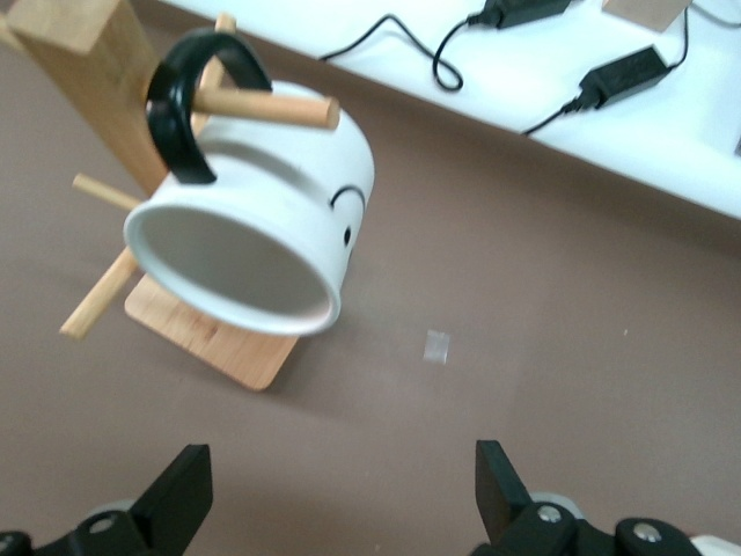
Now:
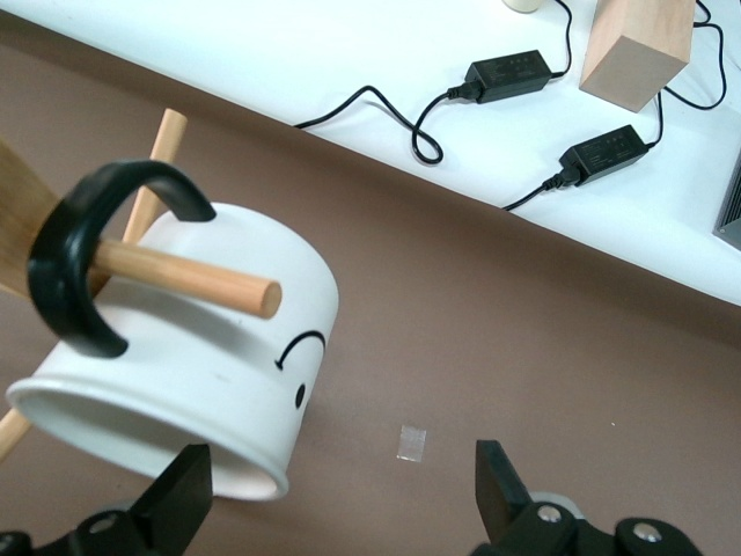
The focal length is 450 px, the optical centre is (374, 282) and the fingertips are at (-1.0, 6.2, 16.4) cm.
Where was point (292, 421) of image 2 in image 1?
[342, 254]
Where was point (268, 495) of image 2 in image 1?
[321, 324]
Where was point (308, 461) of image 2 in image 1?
[343, 360]
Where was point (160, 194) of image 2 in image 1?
[227, 65]
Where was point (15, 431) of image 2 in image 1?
[116, 282]
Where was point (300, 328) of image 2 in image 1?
[346, 181]
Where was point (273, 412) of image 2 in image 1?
[328, 238]
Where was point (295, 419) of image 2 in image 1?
[344, 256]
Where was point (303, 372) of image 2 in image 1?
[349, 216]
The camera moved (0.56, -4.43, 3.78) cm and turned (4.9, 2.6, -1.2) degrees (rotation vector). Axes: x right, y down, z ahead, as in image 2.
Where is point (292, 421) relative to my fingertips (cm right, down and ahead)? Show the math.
Match in image 1: (342, 254)
Lens distortion: small
Corrected for the turn = (342, 254) rotated by (-4.9, -2.6, 1.2) degrees = (322, 292)
Disparity in y = 292 - 421 = -129 px
Pixels from centre = 292 - 282 = 10 px
Depth = (focal length * move down - pixels from centre * move ahead) / disparity = (450 * (-4.43) - 10 * 3.78) / (-129) = (-1993.5 - 37.8) / (-129) = -2031.3 / (-129) = 15.7 cm
Right of the camera = (x - centre x) * depth / focal length = (292 - 374) * 15.7 / 450 = -2.9 cm
Down from the camera = (y - centre y) * depth / focal length = (421 - 282) * 15.7 / 450 = 4.8 cm
Offset = (right, down, depth) - fingertips = (-2.9, 4.8, 15.7) - (-1.0, 6.2, 16.4) = (-1.9, -1.4, -0.7) cm
Between the fingers? maybe
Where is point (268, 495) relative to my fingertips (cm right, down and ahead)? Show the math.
Match in image 1: (321, 324)
Lens distortion: small
Corrected for the turn = (321, 324) rotated by (-4.9, -2.6, 1.2) degrees = (298, 362)
Disparity in y = 362 - 495 = -133 px
Pixels from centre = 362 - 282 = 80 px
Depth = (focal length * move down - pixels from centre * move ahead) / disparity = (450 * (-4.43) - 80 * 3.78) / (-133) = (-1993.5 - 302.4) / (-133) = -2295.9 / (-133) = 17.3 cm
Right of the camera = (x - centre x) * depth / focal length = (268 - 374) * 17.3 / 450 = -4.1 cm
Down from the camera = (y - centre y) * depth / focal length = (495 - 282) * 17.3 / 450 = 8.2 cm
Offset = (right, down, depth) - fingertips = (-4.1, 8.2, 17.3) - (-1.0, 6.2, 16.4) = (-3.1, 2.0, 0.9) cm
Between the fingers? no
